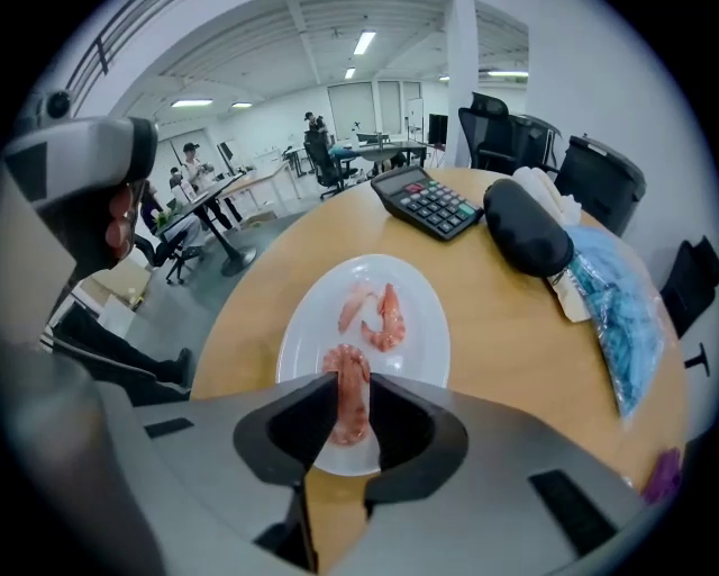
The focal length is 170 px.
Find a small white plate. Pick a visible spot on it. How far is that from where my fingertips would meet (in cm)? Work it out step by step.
Where the fingertips would meet: at (344, 371), depth ~ 10.7 cm
Small white plate: at (420, 359), depth ~ 11.4 cm
Ahead = object depth - fingertip depth = 11.4 - 10.7 = 0.7 cm
Right of the fingertips ~ 5.4 cm
Down from the fingertips ~ -0.4 cm
Total distance = sqrt(ahead**2 + right**2 + down**2) = sqrt(0.7**2 + 5.4**2 + (-0.4)**2) = 5.5 cm
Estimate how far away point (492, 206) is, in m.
0.170
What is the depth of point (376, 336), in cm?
13.1
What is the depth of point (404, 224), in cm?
22.3
